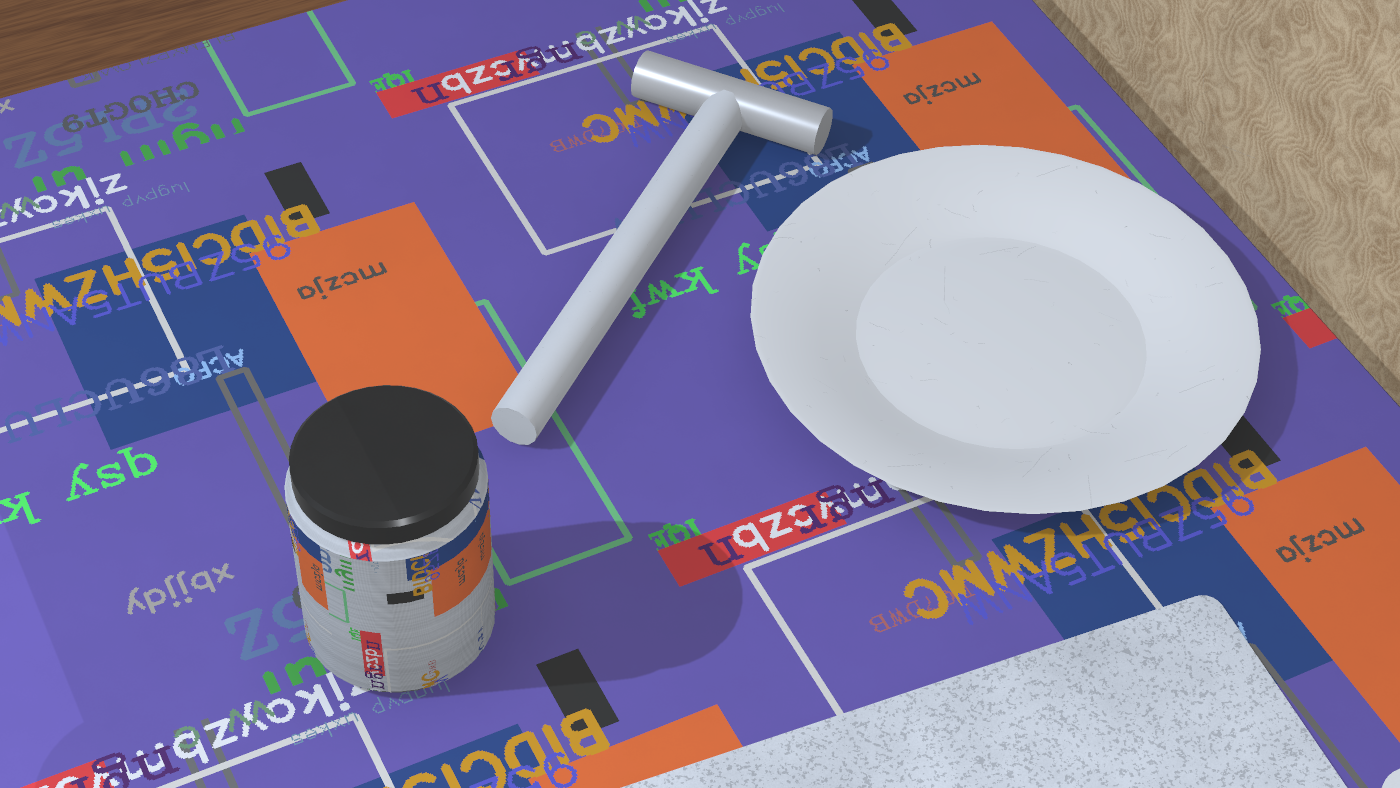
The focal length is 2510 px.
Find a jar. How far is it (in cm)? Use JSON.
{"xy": [391, 538], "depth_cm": 104.9}
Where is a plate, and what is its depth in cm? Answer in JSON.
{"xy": [1005, 329], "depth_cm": 128.8}
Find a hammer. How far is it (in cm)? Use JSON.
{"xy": [652, 219], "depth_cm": 130.6}
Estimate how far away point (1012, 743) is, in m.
1.121
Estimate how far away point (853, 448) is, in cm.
121.2
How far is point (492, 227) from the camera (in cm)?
133.4
